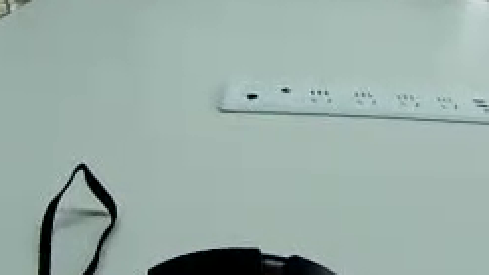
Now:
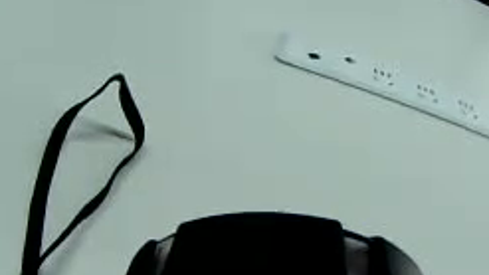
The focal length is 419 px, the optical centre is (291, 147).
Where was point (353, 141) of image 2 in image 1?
[300, 162]
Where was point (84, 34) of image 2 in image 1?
[48, 133]
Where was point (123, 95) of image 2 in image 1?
[90, 180]
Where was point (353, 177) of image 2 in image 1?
[304, 194]
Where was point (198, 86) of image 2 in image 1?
[155, 152]
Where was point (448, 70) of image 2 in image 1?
[386, 67]
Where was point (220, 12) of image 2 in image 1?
[163, 79]
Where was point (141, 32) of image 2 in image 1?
[96, 118]
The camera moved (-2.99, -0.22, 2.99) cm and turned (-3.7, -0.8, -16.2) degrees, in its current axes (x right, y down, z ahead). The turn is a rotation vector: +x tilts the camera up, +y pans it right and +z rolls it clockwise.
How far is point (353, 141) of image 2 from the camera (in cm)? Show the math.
Match in image 1: (300, 162)
Lens distortion: small
Corrected for the turn = (300, 162) rotated by (3.7, 0.8, 16.2) degrees = (305, 138)
Parallax in x = 305 - 353 = -48 px
Pixels from centre = 305 - 291 = 14 px
Depth = (focal length * move right - pixels from centre * move ahead) / parallax = (419 * (-2.99) - 14 * 2.99) / (-48) = (-1252.81 - 41.86) / (-48) = -1294.67 / (-48) = 27.0 cm
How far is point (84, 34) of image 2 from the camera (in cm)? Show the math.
Match in image 1: (48, 133)
Lens distortion: too large to triangulate
Depth by eye ~ 27.1 cm
